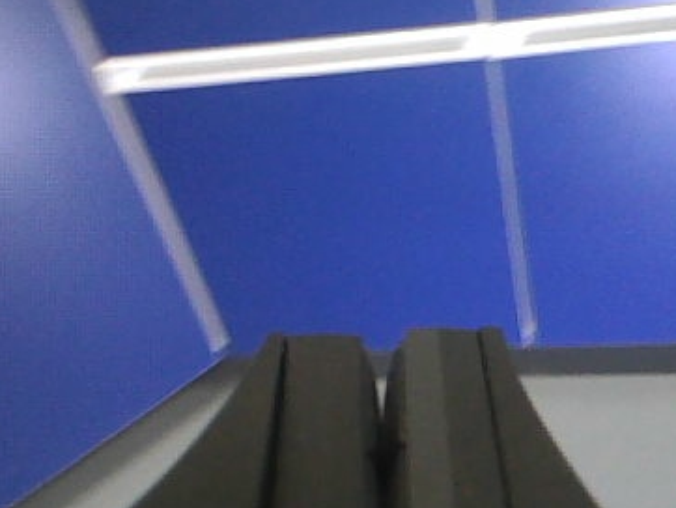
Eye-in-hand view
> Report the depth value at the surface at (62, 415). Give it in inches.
About 41.4 in from the camera.
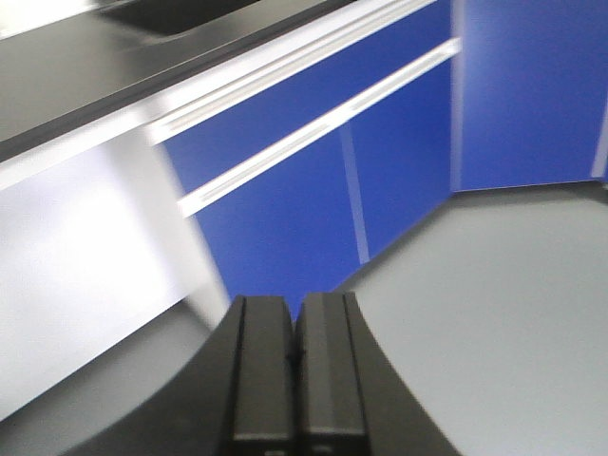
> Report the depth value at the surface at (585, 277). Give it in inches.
About 43.7 in from the camera.
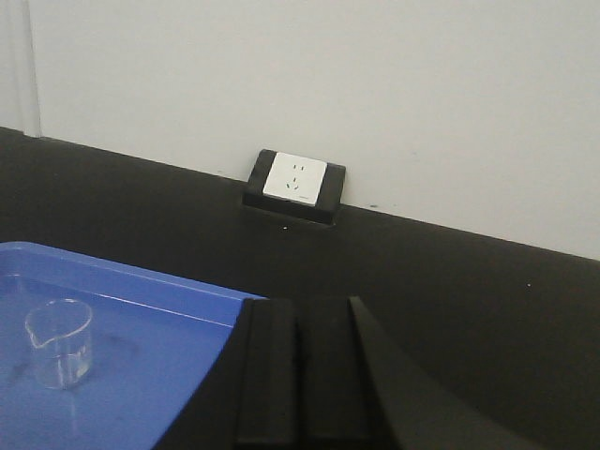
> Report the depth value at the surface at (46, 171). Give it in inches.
About 29.1 in from the camera.
